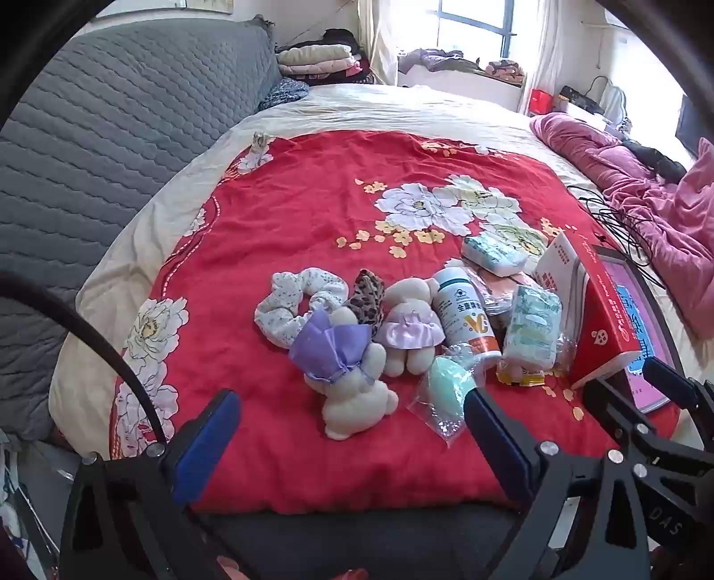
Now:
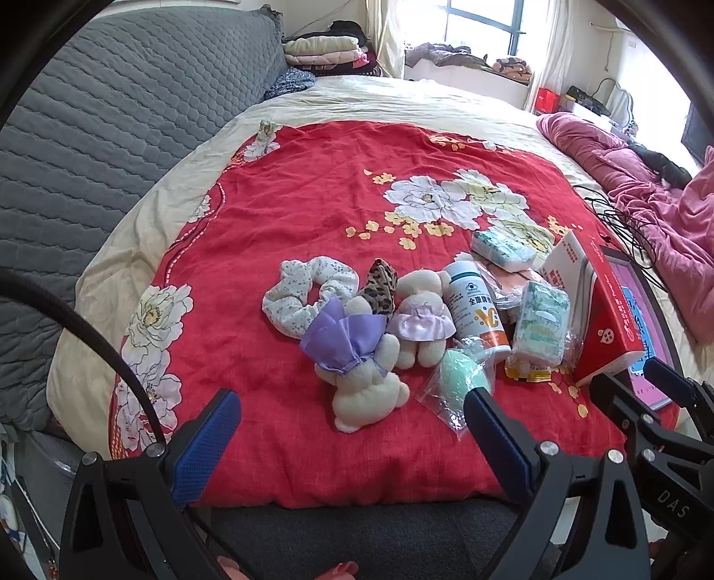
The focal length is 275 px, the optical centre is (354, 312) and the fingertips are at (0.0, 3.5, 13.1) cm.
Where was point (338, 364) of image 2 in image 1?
[325, 374]
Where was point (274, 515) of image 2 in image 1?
[267, 521]
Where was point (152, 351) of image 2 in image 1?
[150, 363]
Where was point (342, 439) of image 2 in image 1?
[332, 446]
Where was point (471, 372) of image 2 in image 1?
[459, 378]
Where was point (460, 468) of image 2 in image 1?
[450, 474]
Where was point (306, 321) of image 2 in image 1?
[296, 331]
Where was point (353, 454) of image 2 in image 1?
[343, 461]
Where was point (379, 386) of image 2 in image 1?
[367, 394]
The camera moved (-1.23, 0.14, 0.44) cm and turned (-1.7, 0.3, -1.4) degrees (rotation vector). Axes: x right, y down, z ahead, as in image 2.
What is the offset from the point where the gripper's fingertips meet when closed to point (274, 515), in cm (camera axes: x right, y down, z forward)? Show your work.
Same point in image 1: (267, 521)
Lens distortion: too large to triangulate
Depth ≈ 17.7 cm
Right of the camera ≈ -6.8 cm
Down from the camera ≈ 17.1 cm
Offset = (right, down, depth) − fingertips = (-6.8, 17.1, 17.7) − (0.0, 3.5, 13.1) = (-6.8, 13.6, 4.6) cm
If I closed now, would that point be between the fingertips? no
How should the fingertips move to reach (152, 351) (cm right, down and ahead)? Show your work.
Same point in image 1: (150, 363)
Lens distortion: too large to triangulate
Depth ≈ 23.3 cm
Right of the camera ≈ -21.5 cm
Down from the camera ≈ 4.2 cm
Offset = (right, down, depth) − fingertips = (-21.5, 4.2, 23.3) − (0.0, 3.5, 13.1) = (-21.5, 0.7, 10.2) cm
If I closed now, would that point be between the fingertips? no
